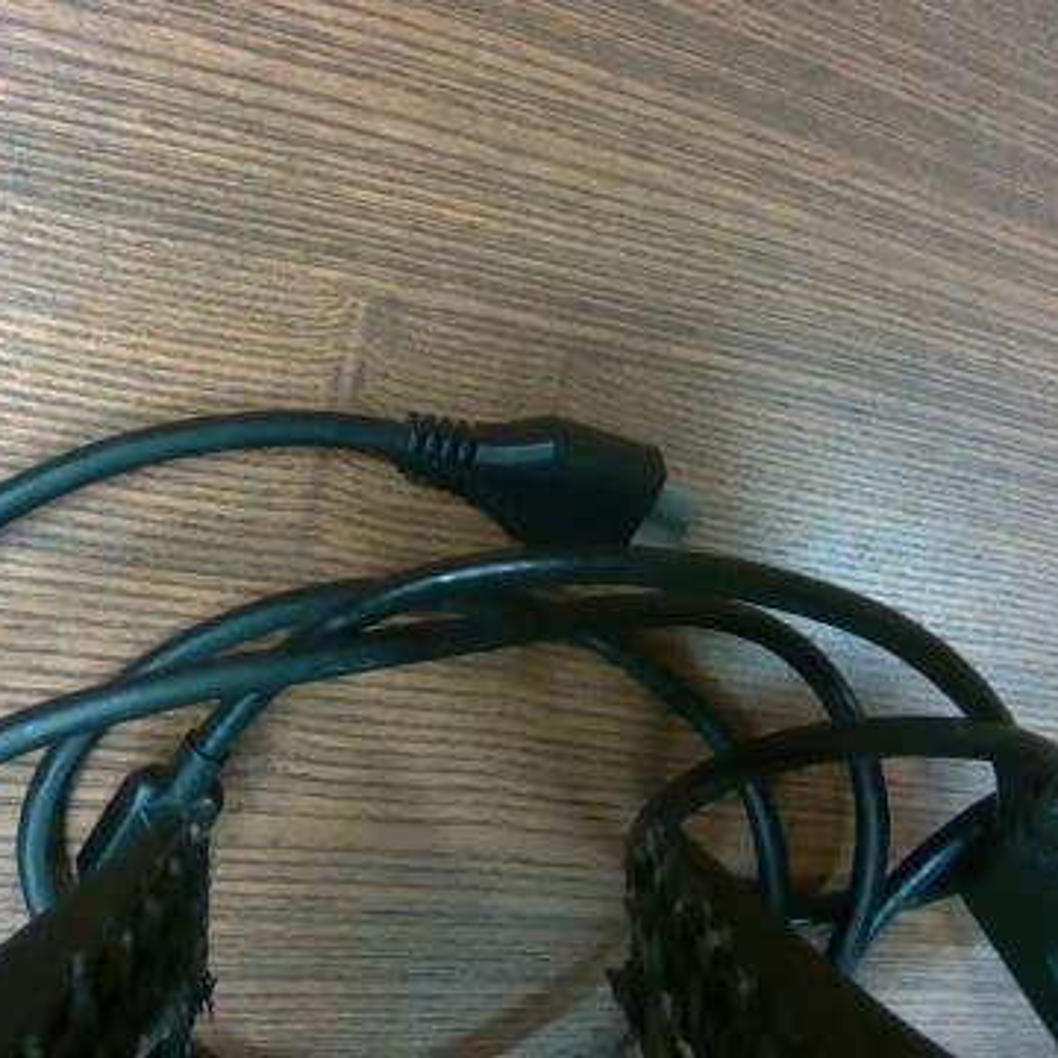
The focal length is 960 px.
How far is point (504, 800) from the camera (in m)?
0.17
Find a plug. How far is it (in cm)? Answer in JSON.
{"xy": [545, 471], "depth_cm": 15.4}
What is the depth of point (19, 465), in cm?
14.3
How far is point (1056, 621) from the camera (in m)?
0.21
